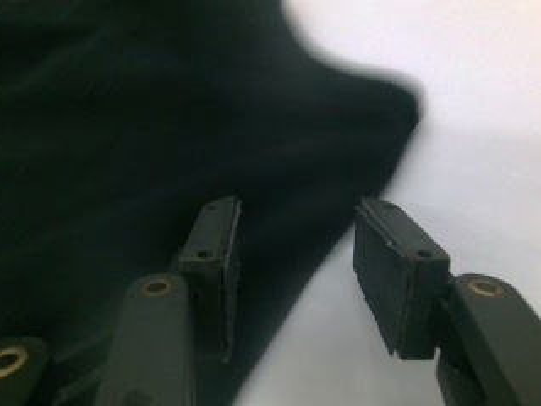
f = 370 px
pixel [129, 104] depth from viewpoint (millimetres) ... 184
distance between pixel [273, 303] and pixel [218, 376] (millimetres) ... 28
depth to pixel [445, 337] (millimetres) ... 70
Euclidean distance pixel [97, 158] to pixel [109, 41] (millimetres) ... 75
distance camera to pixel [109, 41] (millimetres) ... 204
